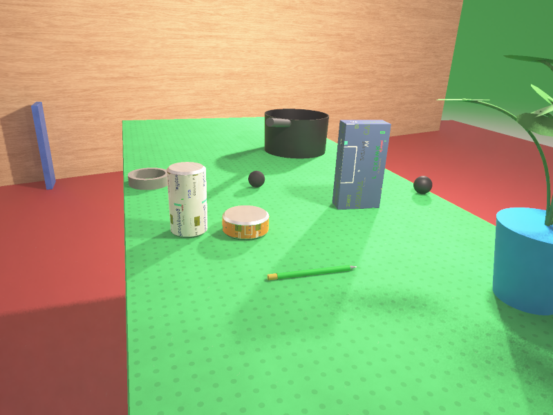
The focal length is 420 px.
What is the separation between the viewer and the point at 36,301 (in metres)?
1.847

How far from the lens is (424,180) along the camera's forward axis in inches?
38.01

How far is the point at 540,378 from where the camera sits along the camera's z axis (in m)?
0.453

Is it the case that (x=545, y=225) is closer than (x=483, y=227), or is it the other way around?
(x=545, y=225)

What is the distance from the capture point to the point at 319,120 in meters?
1.214

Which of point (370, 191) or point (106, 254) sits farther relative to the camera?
point (106, 254)

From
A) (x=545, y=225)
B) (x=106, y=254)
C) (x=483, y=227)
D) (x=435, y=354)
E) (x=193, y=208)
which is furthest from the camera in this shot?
(x=106, y=254)

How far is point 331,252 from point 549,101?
383mm

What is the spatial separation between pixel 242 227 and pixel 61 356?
48.33 inches

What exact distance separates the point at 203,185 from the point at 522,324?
0.514m

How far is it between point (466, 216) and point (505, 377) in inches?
18.55

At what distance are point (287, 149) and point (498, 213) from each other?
0.723m

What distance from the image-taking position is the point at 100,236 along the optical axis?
8.059 ft

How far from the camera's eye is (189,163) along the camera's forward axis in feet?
2.396

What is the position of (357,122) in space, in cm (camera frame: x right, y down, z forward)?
(16.3, -17.1, 83.1)

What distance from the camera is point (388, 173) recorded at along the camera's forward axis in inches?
44.66

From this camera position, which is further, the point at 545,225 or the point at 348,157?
the point at 348,157

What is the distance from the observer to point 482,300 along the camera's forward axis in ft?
1.925

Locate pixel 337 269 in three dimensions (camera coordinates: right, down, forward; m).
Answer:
(0.094, 0.095, 0.639)

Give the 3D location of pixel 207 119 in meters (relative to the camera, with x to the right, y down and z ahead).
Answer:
(-0.294, -0.372, 1.754)

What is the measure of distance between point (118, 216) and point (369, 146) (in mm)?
2254

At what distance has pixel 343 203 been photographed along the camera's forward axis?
874 millimetres

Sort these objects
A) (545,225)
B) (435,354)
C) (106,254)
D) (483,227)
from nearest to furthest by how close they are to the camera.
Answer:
(435,354)
(545,225)
(483,227)
(106,254)
